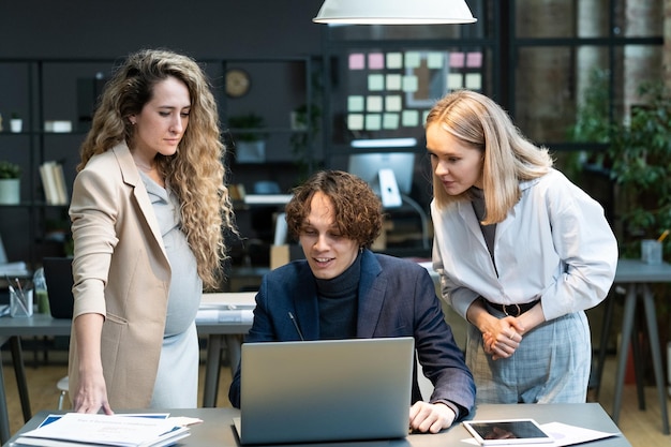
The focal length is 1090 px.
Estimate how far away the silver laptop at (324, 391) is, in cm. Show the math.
Edge pixels: (240, 392), (412, 386)
True size ≈ 35.5 cm
Size in the image = sqrt((412 - 240)^2 + (392 - 386)^2) = 172 px
Distance = focal length * true size / size in the image = 1090 * 35.5 / 172 = 225.0 cm
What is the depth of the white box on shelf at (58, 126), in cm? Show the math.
Edge pixels: (44, 126), (72, 126)
True size ≈ 19.4 cm
Size in the image = 72 - 44 = 28 px
Distance = focal length * true size / size in the image = 1090 * 19.4 / 28 = 755.2 cm
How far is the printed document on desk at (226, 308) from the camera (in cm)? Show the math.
Edge pixels: (199, 308), (254, 307)
True size ≈ 22.9 cm
Size in the image = sqrt((254 - 199)^2 + (308 - 307)^2) = 55 px
Distance = focal length * true size / size in the image = 1090 * 22.9 / 55 = 453.8 cm
